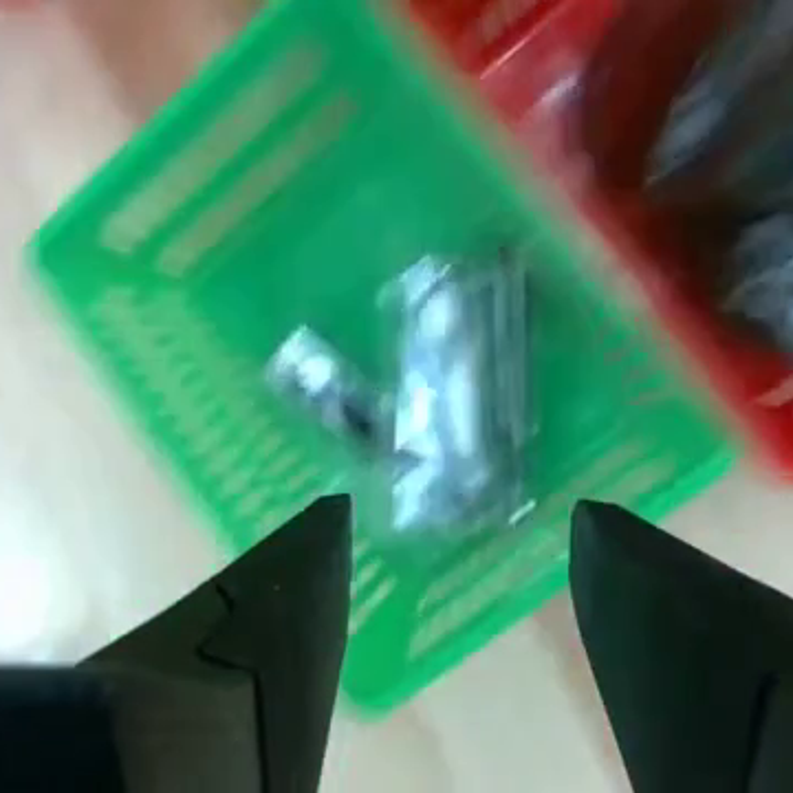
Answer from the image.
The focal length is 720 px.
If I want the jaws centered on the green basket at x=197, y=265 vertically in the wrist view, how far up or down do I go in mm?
up: 15
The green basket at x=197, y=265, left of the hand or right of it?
left
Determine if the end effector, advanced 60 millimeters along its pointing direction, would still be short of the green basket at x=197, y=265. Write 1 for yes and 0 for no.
1
